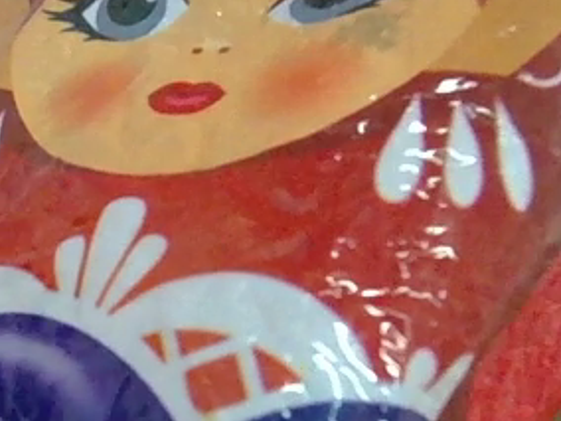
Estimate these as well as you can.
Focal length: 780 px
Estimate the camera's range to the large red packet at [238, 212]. 2.5 inches.
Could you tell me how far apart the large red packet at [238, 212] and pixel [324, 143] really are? 0.4 inches.
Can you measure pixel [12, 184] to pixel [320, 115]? 1.1 inches.
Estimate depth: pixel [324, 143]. 2.7 inches.
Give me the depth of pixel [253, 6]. 3.1 inches.
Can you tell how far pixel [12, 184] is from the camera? 2.6 inches.
